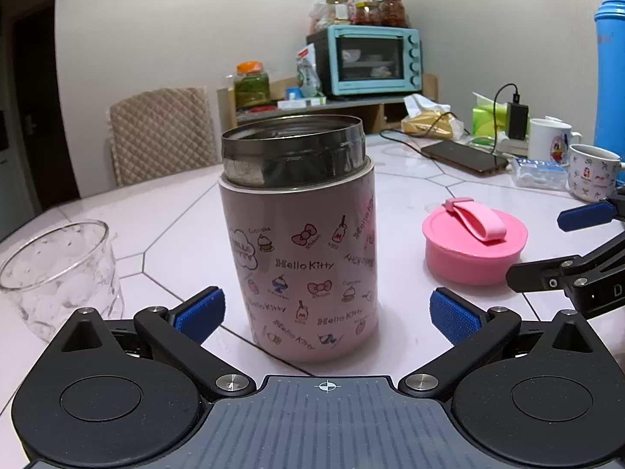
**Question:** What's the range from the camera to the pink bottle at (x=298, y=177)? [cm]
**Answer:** 13.8 cm

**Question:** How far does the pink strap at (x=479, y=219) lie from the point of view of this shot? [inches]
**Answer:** 9.0 in

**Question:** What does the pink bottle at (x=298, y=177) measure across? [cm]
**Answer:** 7.5 cm

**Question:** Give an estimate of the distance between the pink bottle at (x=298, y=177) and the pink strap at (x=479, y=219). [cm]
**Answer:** 15.7 cm

